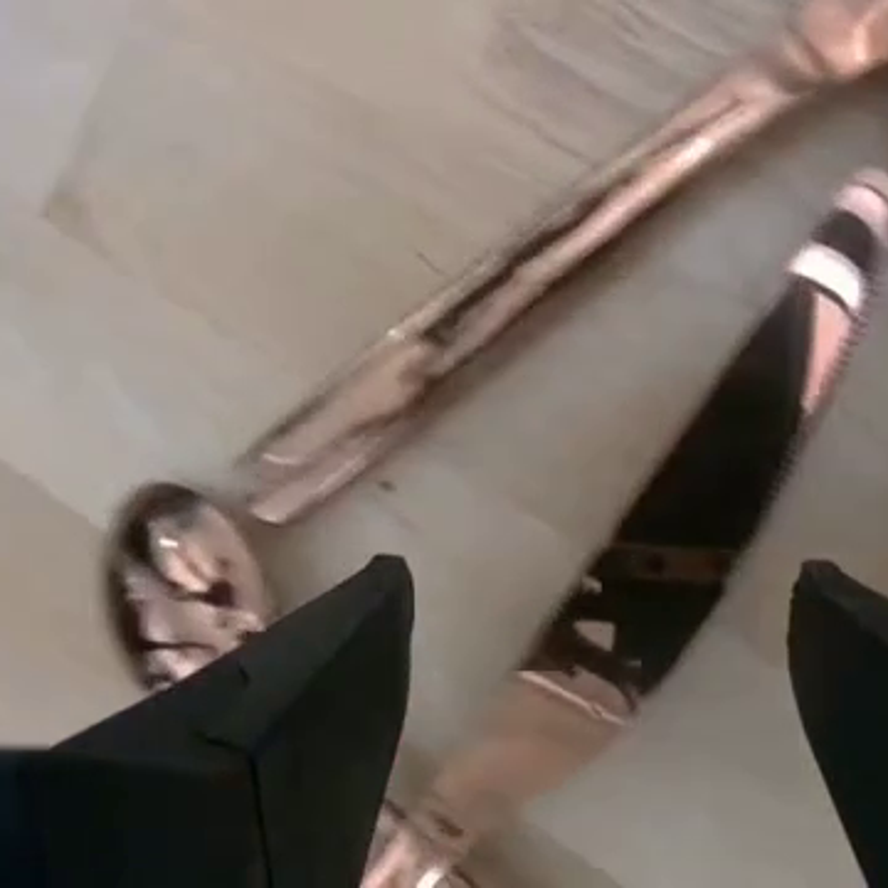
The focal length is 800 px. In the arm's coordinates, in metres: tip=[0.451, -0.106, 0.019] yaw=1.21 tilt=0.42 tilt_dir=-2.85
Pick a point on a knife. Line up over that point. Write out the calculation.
Knife: at (684, 534)
Going straight down, the gripper lands at: (617, 569)
Gap right in the picture ≈ 0.010 m
Gap up in the picture ≈ 0.006 m
Picture right, in the arm's axes = (cos(yaw), sin(yaw)) = (cos(1.21), sin(1.21)) = (0.353, 0.936)
Picture up, in the arm's axes = (-sin(yaw), cos(yaw)) = (-0.936, 0.353)
Move = gap right × picture right + gap up × picture up = 0.010 × (0.353, 0.936) + 0.006 × (-0.936, 0.353) = (-0.002, 0.011) m
New position = tip + move = (0.451, -0.106) + (-0.002, 0.011) = (0.449, -0.095) m
Distance to move = √((-0.002)² + 0.011²) = 0.011 m
Already lined up (within 0.02 m)? 0.011 < 0.02, so yes
